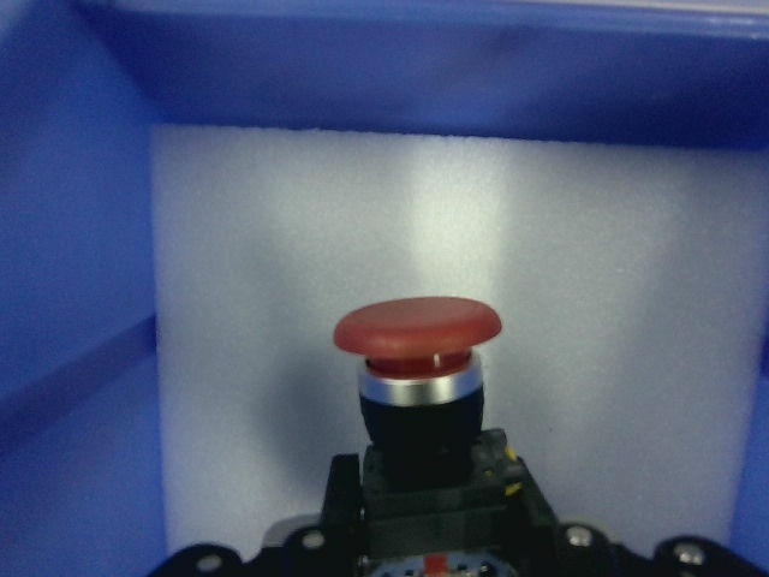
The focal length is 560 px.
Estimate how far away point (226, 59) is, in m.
0.129
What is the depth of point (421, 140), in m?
0.155
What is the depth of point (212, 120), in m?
0.154
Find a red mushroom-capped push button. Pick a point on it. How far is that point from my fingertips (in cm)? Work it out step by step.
Where the fingertips would meet: at (428, 489), depth ≈ 16.0 cm
Red mushroom-capped push button: at (406, 337), depth ≈ 13.2 cm
Ahead = object depth − fingertip depth = 13.2 − 16.0 = -2.8 cm
Right of the fingertips ≈ -0.7 cm
Down from the fingertips ≈ -4.6 cm
Total distance = √(ahead² + right² + down²) = √((-2.8)² + (-0.7)² + (-4.6)²) = 5.4 cm
